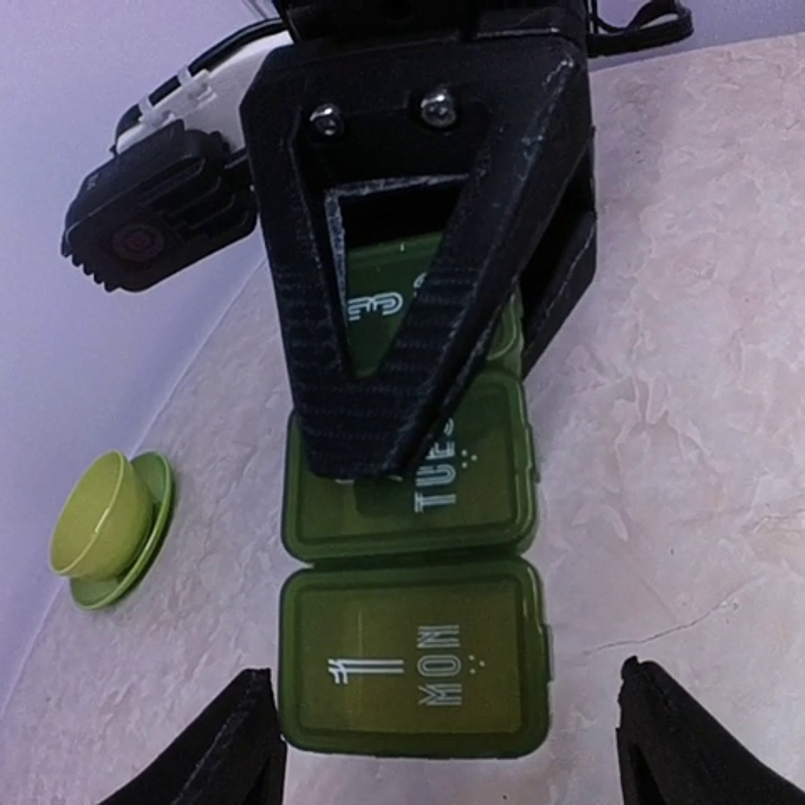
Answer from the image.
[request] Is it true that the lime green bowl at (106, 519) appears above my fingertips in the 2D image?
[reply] Yes.
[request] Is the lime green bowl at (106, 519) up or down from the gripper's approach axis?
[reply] You'd move down.
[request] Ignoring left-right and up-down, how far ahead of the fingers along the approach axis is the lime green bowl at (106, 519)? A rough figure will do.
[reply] Estimated 24 cm.
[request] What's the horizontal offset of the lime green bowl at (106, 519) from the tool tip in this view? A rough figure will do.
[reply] That's 24 cm to the left.
